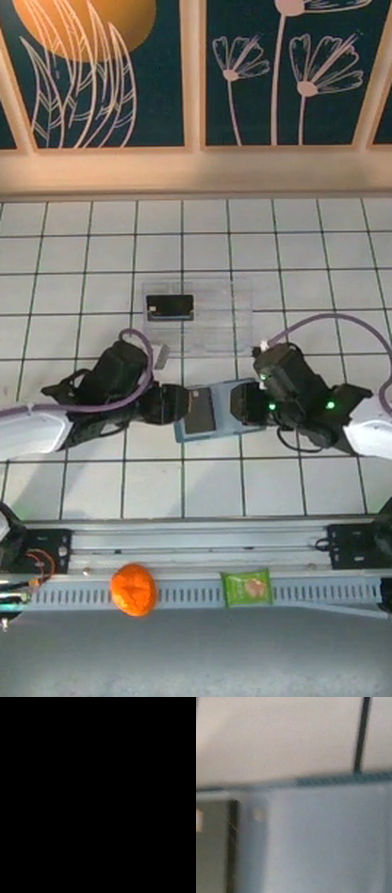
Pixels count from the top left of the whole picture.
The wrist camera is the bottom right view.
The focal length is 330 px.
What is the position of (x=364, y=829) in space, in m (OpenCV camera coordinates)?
(0.029, 0.015, 0.140)

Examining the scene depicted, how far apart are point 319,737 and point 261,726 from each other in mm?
33

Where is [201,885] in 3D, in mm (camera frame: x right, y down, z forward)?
(-47, 46, 160)

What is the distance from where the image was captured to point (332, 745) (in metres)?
0.161

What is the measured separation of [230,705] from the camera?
0.187 metres

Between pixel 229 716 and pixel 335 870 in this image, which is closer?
pixel 335 870

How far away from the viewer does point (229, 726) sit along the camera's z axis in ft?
0.606

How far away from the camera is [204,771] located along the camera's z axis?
0.185m

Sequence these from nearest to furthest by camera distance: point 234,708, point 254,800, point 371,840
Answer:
point 371,840
point 254,800
point 234,708

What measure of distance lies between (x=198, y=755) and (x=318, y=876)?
0.099 meters

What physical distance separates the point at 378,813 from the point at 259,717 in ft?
0.266

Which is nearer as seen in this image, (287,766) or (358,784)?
(358,784)

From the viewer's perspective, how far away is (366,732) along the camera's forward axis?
0.156 meters

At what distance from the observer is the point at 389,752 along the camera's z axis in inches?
5.95

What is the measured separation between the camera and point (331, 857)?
0.468ft

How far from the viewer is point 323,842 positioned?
0.476 ft

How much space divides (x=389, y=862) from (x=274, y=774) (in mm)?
70

